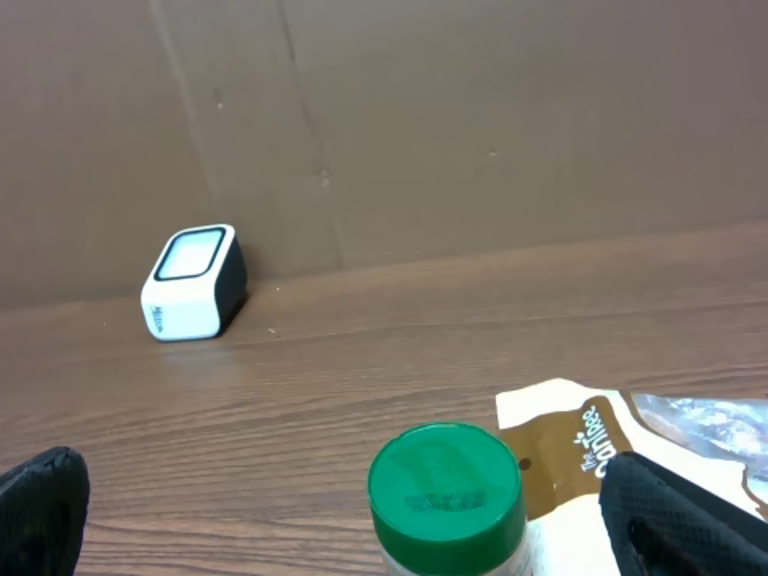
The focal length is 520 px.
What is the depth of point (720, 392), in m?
0.340
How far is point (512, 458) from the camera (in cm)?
22.2
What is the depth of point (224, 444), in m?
0.398
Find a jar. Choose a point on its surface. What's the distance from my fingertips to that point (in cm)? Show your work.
Where the fingertips would meet: at (355, 476), depth: about 9.5 cm
Jar: at (445, 477), depth: about 22.0 cm
Ahead = object depth - fingertip depth = 22.0 - 9.5 = 12.5 cm
Right of the fingertips: about 3.8 cm
Down from the fingertips: about 4.7 cm
Distance = sqrt(ahead^2 + right^2 + down^2) = sqrt(12.5^2 + 3.8^2 + 4.7^2) = 13.9 cm
